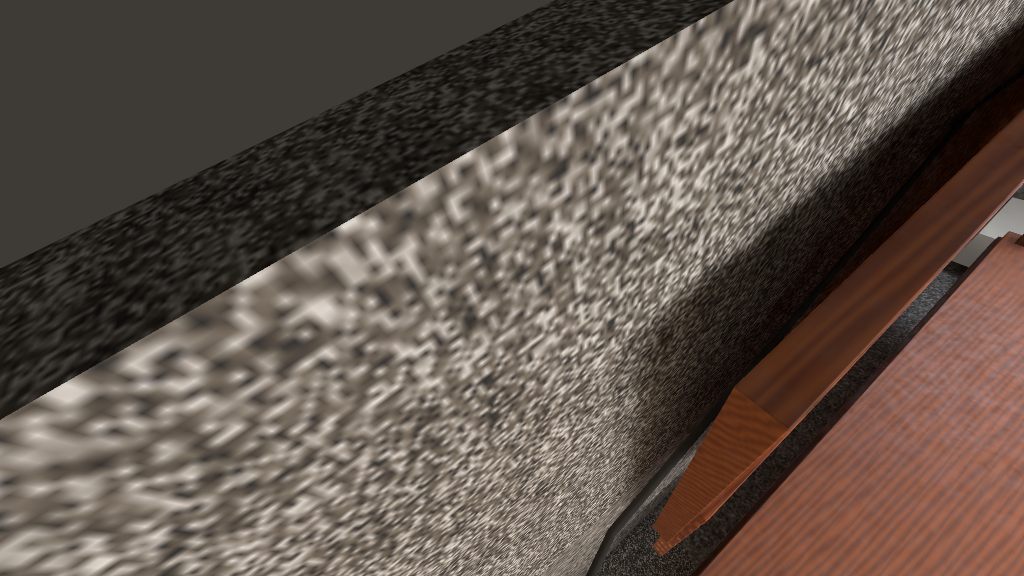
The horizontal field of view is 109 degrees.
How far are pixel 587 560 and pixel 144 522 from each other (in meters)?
1.908

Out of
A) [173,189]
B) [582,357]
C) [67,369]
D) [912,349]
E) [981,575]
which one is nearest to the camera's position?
[67,369]

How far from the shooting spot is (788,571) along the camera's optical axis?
4.580 feet

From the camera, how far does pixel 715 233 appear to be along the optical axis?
386 millimetres

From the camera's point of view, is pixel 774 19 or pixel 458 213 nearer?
pixel 458 213

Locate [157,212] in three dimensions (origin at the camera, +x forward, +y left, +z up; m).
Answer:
(0.194, 0.187, 0.040)

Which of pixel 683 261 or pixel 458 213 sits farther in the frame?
pixel 683 261

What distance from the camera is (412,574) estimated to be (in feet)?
1.406

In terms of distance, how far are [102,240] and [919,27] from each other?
726 millimetres

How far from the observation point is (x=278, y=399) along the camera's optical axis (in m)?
0.180

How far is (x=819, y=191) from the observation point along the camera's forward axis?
523 millimetres

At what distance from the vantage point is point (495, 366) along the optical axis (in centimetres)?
27.9

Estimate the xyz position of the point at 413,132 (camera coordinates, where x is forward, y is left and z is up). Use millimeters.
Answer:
(189, 51, 80)

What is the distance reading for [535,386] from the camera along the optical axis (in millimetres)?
339

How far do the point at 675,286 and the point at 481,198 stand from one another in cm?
29.7

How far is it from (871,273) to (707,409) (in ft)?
2.930

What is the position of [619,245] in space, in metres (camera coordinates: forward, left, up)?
(0.286, -0.084, 0.033)

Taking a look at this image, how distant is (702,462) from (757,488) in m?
2.378

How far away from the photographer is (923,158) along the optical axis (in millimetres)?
876

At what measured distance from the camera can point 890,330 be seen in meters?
2.671

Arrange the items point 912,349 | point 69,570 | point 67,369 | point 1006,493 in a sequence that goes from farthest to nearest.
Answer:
1. point 912,349
2. point 1006,493
3. point 69,570
4. point 67,369

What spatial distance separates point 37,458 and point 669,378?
66.7cm

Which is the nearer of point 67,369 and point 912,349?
point 67,369
